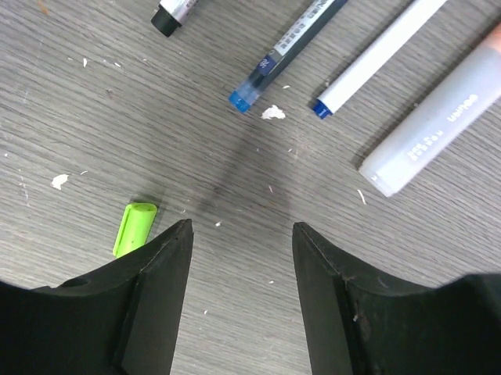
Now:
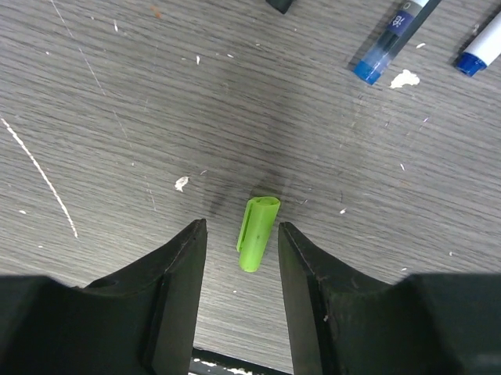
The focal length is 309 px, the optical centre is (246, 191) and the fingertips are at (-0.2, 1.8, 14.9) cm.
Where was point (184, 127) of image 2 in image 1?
[66, 125]
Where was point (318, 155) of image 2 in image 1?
[197, 169]
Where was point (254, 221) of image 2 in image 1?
[130, 226]
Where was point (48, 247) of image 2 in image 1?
out of view
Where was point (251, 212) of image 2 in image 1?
[129, 217]
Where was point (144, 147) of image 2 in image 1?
[20, 139]
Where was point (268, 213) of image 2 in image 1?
[144, 219]
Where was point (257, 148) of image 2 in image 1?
[139, 156]
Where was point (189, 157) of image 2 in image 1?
[69, 155]
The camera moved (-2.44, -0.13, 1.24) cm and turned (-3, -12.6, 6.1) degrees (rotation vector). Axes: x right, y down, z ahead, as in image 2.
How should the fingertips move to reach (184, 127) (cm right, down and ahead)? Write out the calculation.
In image 1: (66, 125)
Lens distortion: small
Corrected for the turn = (66, 125) rotated by (3, 12.6, -6.1) degrees = (140, 130)
Parallax in x = 140 - 184 = -44 px
Pixels from centre = 140 - 246 = -106 px
Depth = (focal length * move right - pixels from centre * move ahead) / parallax = (309 * (-2.44) - (-106) * 1.24) / (-44) = (-753.96 - (-131.44)) / (-44) = -622.52 / (-44) = 14.1 cm
Right of the camera = (x - centre x) * depth / focal length = (184 - 246) * 14.1 / 309 = -2.8 cm
Down from the camera = (y - centre y) * depth / focal length = (127 - 191) * 14.1 / 309 = -2.9 cm
Offset = (right, down, depth) - fingertips = (-2.8, -2.9, 14.1) - (-0.2, 1.8, 14.9) = (-2.6, -4.7, -0.8) cm
Would the fingertips close on that exact spot? no
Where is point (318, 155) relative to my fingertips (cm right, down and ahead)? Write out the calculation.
In image 1: (197, 169)
Lens distortion: small
Corrected for the turn = (197, 169) rotated by (3, 12.6, -6.1) degrees = (262, 155)
Parallax in x = 262 - 318 = -56 px
Pixels from centre = 262 - 246 = 16 px
Depth = (focal length * move right - pixels from centre * move ahead) / parallax = (309 * (-2.44) - 16 * 1.24) / (-56) = (-753.96 - 19.84) / (-56) = -773.8 / (-56) = 13.8 cm
Right of the camera = (x - centre x) * depth / focal length = (318 - 246) * 13.8 / 309 = 3.2 cm
Down from the camera = (y - centre y) * depth / focal length = (155 - 191) * 13.8 / 309 = -1.6 cm
Offset = (right, down, depth) - fingertips = (3.2, -1.6, 13.8) - (-0.2, 1.8, 14.9) = (3.4, -3.4, -1.1) cm
Would the fingertips close on that exact spot? no
